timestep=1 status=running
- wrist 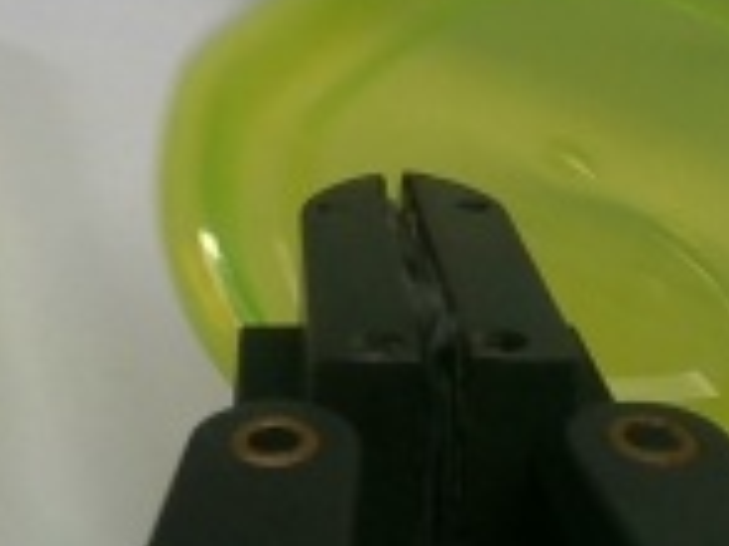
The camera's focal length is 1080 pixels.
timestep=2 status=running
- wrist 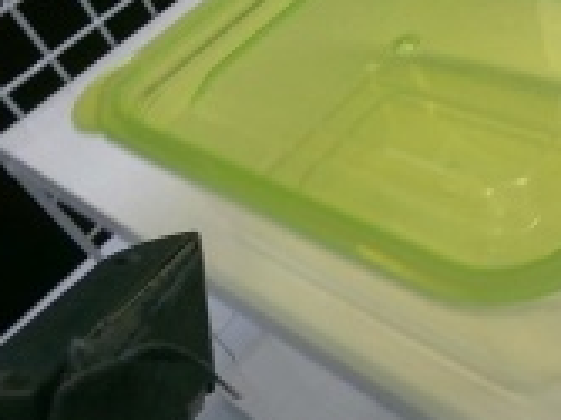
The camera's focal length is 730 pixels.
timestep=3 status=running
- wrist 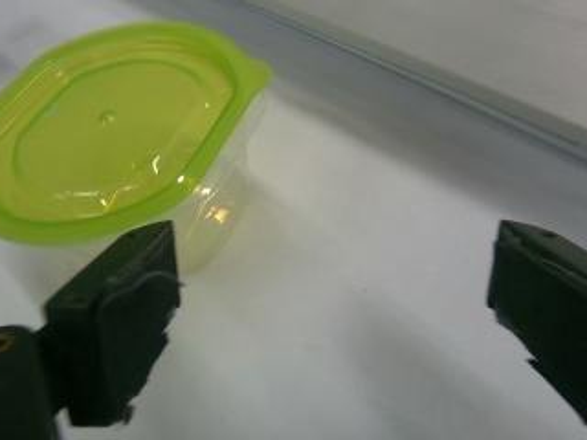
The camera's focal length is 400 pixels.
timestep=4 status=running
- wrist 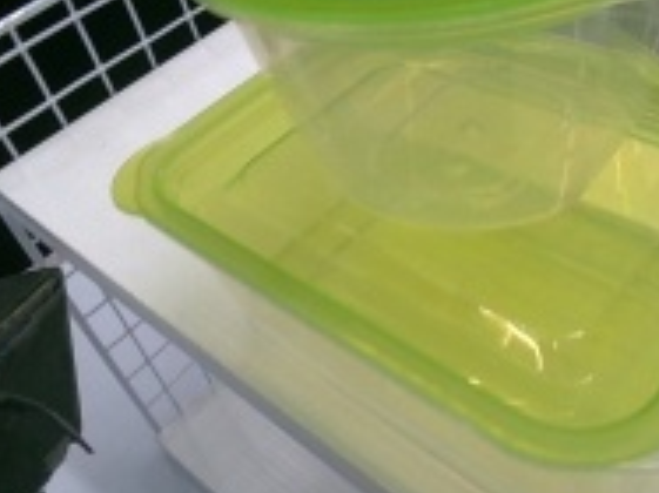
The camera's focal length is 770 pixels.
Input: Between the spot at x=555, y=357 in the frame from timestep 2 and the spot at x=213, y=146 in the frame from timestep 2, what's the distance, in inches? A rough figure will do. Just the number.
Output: 4
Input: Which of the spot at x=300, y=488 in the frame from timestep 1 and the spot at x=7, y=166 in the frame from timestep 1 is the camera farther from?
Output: spot at x=7, y=166 in the frame from timestep 1
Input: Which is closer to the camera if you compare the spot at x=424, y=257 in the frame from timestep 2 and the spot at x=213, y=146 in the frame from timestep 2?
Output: spot at x=424, y=257 in the frame from timestep 2
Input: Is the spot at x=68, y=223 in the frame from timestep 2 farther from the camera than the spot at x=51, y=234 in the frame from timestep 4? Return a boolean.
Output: True
